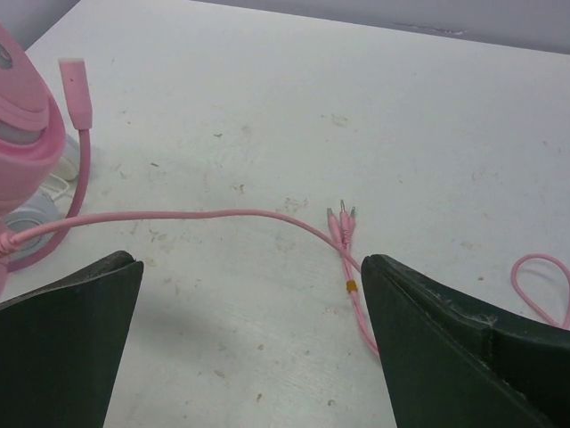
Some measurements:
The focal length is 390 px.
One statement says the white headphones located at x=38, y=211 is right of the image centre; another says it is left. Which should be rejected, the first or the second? The first
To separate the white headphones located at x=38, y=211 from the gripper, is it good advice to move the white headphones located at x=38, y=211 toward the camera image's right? No
